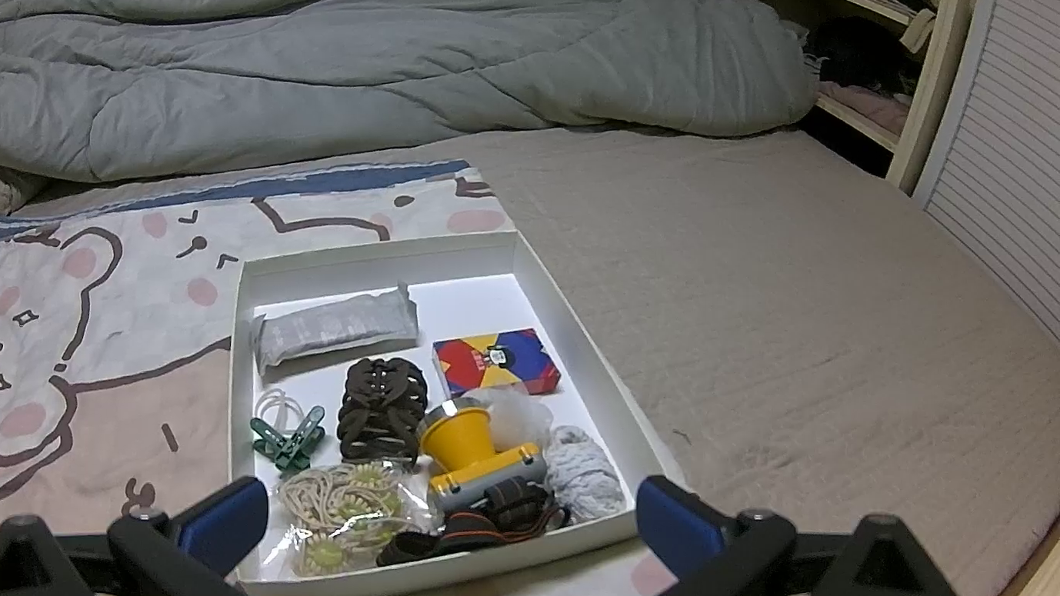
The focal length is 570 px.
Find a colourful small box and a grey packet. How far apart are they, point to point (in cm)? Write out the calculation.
Colourful small box: pixel (489, 359), depth ~ 46.0 cm
Grey packet: pixel (361, 321), depth ~ 48.7 cm
Offset in the image plane ~ 11.3 cm
Depth offset = 48.7 - 46.0 = 2.7 cm
Distance = sqrt(offset in the image plane**2 + depth offset**2) = sqrt(11.3**2 + 2.7**2) = 11.6 cm
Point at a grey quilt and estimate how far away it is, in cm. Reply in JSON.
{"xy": [88, 78], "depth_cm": 70.4}
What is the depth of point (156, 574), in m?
0.064
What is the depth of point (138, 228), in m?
0.585
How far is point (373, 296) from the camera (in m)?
0.532
